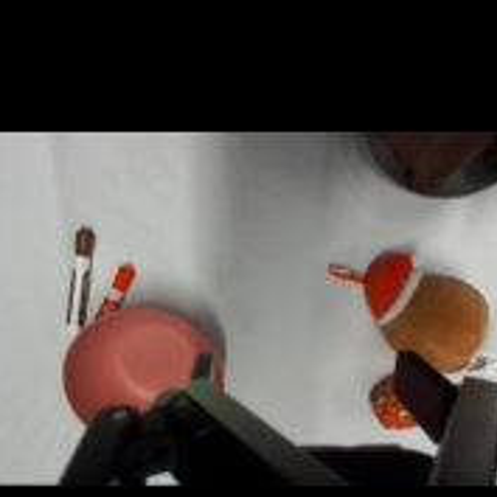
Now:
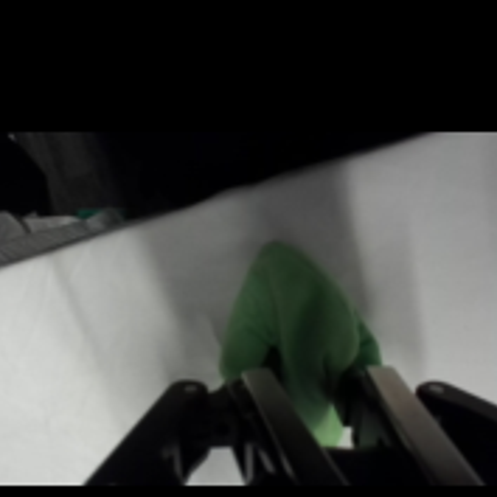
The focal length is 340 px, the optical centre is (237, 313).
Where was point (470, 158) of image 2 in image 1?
out of view
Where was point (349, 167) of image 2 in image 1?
out of view
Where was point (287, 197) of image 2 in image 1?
out of view
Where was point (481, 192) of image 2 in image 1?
out of view
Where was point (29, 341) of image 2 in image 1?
out of view
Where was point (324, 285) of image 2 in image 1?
out of view
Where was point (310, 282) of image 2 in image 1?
out of view
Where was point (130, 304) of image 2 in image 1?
out of view
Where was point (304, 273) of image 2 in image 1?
out of view
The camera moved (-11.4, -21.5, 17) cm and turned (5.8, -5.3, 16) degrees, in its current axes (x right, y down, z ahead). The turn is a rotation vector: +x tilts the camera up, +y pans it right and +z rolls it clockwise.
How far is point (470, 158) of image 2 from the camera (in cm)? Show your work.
Match in image 1: out of view, so can't triangulate
Depth ≈ 15.8 cm
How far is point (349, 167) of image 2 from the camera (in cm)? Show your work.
Match in image 1: out of view, so can't triangulate
Depth ≈ 16.0 cm
